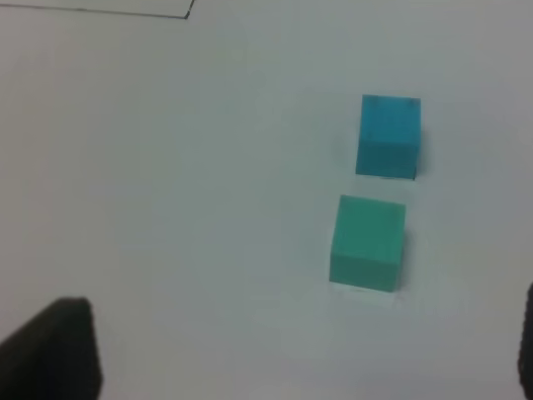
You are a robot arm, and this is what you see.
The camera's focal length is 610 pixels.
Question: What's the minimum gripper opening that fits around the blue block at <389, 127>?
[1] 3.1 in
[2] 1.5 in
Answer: 2

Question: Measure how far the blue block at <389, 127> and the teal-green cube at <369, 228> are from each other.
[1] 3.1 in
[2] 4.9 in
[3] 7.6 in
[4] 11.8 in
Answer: 1

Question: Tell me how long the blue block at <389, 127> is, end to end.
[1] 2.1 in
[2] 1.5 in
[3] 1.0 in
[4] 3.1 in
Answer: 1

